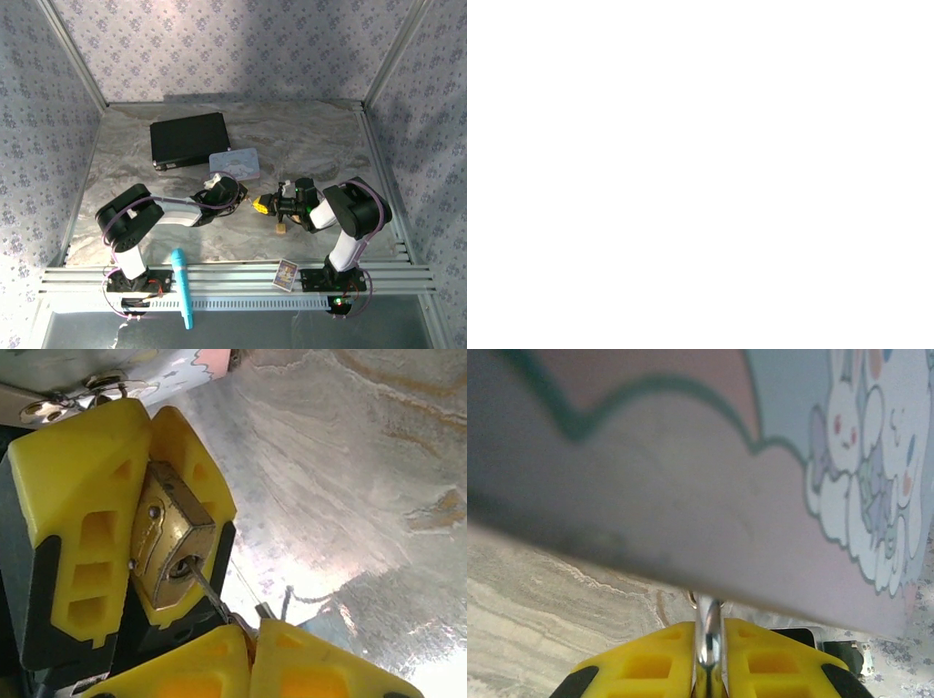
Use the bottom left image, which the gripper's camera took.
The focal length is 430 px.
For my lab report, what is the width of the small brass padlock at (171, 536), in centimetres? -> ~2.1 centimetres.
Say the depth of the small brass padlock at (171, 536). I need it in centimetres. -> ~10.3 centimetres.
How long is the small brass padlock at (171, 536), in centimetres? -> ~3.4 centimetres.
